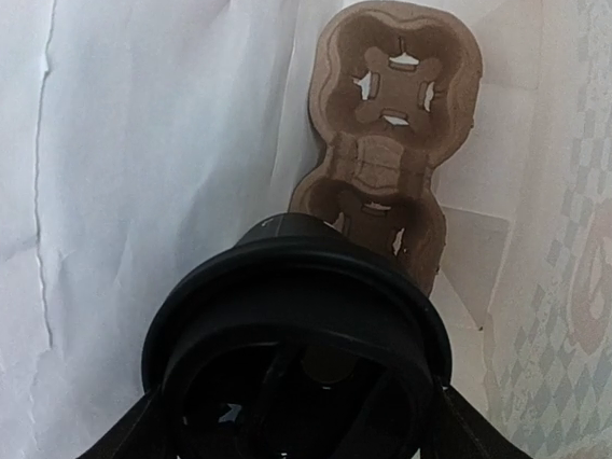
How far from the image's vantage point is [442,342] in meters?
0.093

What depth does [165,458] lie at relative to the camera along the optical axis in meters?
0.079

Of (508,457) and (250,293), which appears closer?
(508,457)

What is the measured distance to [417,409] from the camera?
79 millimetres

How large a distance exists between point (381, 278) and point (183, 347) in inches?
1.94

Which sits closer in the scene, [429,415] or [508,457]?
[508,457]

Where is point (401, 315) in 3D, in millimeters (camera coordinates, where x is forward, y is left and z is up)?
(90, -24, -22)

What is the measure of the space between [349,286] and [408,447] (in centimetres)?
4.7

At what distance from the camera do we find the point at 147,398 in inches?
3.16

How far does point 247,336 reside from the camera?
0.243ft

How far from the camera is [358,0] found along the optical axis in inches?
10.02

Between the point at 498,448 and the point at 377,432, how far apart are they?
0.106 feet

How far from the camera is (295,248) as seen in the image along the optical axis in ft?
0.284

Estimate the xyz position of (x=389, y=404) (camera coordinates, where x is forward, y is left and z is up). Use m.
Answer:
(0.082, -0.020, -0.043)

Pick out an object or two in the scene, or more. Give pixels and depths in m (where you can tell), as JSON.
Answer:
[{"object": "lidded black takeout coffee cup", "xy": [297, 305], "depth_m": 0.078}, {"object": "brown pulp carrier tray", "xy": [389, 122]}]

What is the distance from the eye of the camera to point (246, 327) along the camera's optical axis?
0.074m
